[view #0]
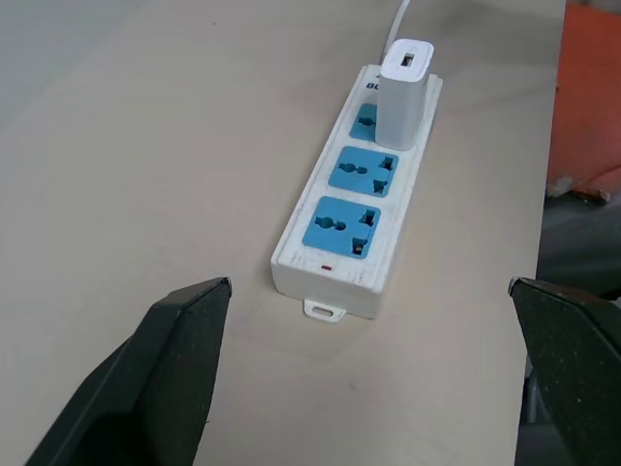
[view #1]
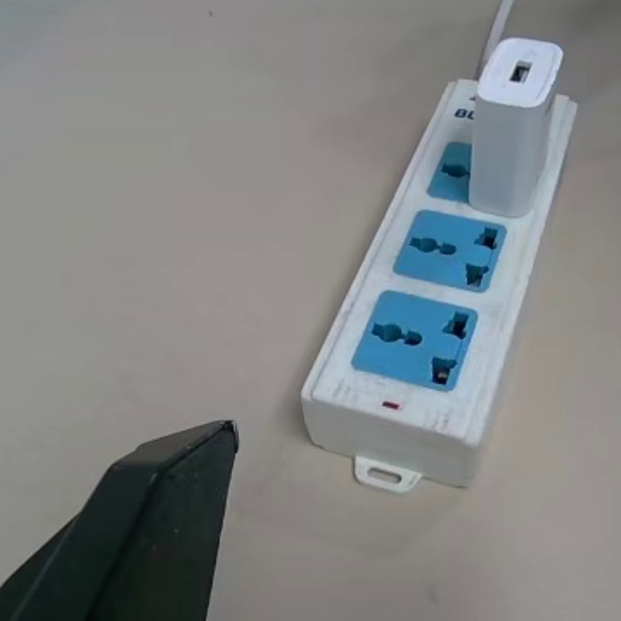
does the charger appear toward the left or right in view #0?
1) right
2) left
1
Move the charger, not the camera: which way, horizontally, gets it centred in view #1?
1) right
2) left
2
